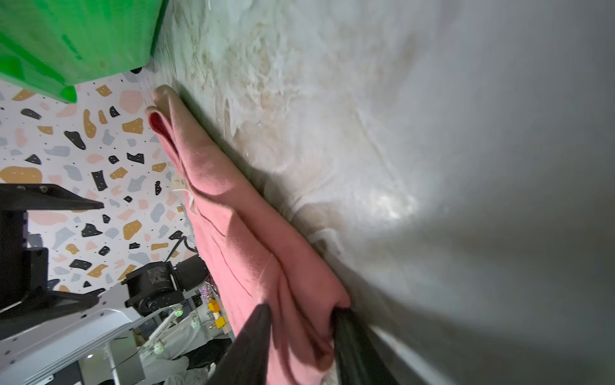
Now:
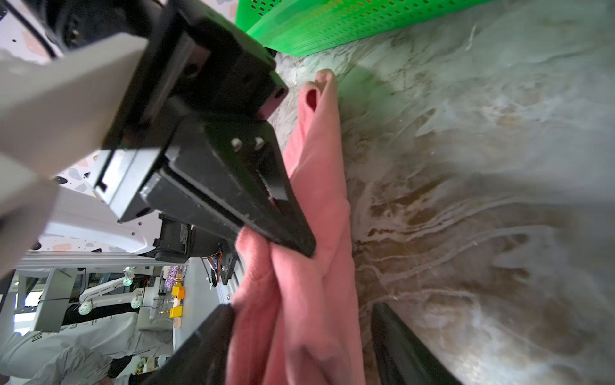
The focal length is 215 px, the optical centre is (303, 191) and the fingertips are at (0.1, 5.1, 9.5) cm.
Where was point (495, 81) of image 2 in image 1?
[239, 47]
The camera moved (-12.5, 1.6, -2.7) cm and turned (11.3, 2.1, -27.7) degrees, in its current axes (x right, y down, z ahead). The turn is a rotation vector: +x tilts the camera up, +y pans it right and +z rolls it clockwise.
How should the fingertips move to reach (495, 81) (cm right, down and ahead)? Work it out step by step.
Same point in image 1: (239, 47)
Lens distortion: small
With the camera's turn undone = (239, 47) rotated by (-11.3, -2.1, 27.7) degrees = (296, 87)
Parallax in x = 296 − 495 = -199 px
Pixels from centre = 296 − 303 = -7 px
Depth = (focal length × move right − pixels from centre × move ahead) ÷ parallax = (215 × (-12.5) − (-7) × (-2.7)) ÷ (-199) = (-2687.5 − 18.9) ÷ (-199) = -2706.4 ÷ (-199) = 13.6 cm
Right of the camera ≈ 12.2 cm
Down from the camera ≈ -6.5 cm
From the fingertips = (right, down, depth) − fingertips = (12.2, -6.5, 13.6) − (0.1, 5.1, 9.5) = (12.1, -11.6, 4.1) cm
Would closing now pinch that exact spot? no
